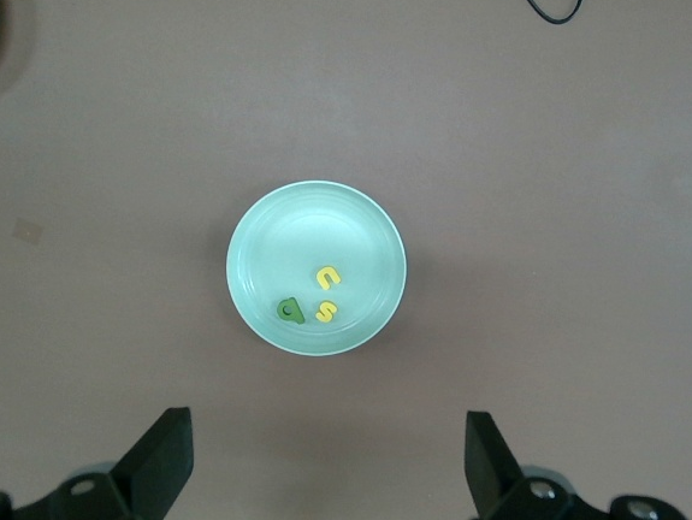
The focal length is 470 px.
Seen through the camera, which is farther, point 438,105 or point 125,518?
point 438,105

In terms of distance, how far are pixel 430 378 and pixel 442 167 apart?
25.5 cm

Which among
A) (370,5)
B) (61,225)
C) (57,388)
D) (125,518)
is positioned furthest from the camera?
(57,388)

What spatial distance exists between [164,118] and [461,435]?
20.29 inches

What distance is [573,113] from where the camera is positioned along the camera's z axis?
51.7 cm

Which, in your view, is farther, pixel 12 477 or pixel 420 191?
pixel 12 477

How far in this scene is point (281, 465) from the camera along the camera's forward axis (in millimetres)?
589

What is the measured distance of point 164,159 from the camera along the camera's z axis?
521mm

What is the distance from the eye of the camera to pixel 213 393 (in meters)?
0.570

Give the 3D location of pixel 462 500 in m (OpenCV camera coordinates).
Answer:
(0.152, 0.312, 0.601)

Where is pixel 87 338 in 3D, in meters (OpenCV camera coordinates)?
(-0.303, 0.092, 0.557)

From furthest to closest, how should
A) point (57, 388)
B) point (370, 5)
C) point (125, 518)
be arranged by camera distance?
point (57, 388) > point (370, 5) > point (125, 518)

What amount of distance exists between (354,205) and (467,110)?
166mm

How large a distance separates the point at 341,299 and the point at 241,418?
0.639 ft

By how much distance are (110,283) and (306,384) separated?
0.257 metres

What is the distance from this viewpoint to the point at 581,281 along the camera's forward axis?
21.70 inches

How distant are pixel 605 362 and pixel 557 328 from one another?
0.265ft

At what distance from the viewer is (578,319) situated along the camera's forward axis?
560 millimetres

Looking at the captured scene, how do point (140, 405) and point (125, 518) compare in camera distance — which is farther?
point (140, 405)

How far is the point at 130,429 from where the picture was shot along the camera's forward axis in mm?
577

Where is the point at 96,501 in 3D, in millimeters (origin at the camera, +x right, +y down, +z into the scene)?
(-53, 51, 101)

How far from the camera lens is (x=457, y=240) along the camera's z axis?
0.541 metres

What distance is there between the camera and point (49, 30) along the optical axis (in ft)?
1.628
